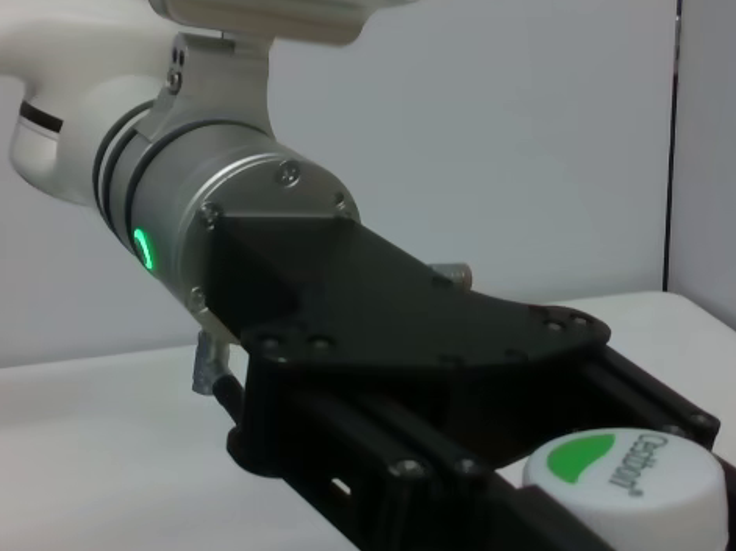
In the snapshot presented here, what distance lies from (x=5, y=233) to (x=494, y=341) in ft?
1.919

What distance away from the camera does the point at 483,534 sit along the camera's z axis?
5.87 inches

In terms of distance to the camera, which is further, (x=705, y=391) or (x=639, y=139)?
(x=639, y=139)

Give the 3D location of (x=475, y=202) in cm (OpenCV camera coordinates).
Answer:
(8.9, -6.1, 77.9)

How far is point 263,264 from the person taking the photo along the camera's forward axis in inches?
8.67

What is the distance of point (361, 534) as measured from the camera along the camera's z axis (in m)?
0.157

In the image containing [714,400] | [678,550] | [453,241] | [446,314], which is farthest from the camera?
[453,241]

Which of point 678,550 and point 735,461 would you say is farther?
point 735,461

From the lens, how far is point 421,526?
0.151m

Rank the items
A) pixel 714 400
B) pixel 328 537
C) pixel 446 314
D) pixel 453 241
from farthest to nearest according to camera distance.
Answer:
pixel 453 241, pixel 714 400, pixel 328 537, pixel 446 314

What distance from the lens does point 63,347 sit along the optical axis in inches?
28.90

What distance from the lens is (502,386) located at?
18.1cm

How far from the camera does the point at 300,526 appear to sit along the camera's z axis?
0.514m

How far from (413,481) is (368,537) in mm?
15

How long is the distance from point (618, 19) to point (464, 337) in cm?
63.6

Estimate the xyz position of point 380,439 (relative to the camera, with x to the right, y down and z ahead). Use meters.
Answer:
(0.002, 0.027, 0.158)

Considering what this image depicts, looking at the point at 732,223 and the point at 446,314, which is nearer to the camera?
the point at 446,314

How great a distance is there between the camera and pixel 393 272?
22.0cm

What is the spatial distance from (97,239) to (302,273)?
53.2cm

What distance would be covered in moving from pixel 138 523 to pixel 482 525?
0.412m

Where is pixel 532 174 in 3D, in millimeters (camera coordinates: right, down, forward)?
(137, -85, 783)

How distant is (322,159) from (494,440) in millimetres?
567

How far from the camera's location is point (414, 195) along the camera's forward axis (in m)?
0.765
